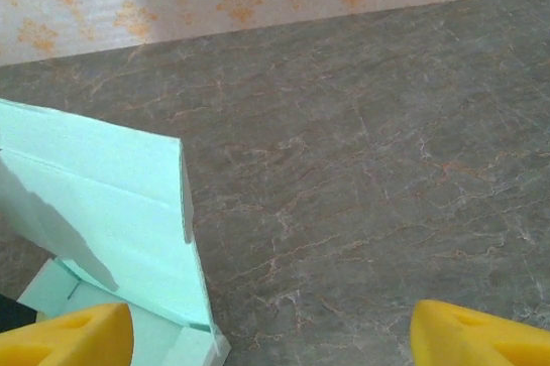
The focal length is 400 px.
Is the paper box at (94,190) at a distance of less than 0.074 meters from the tips of the gripper fingers?
A: No
B: Yes
-> A
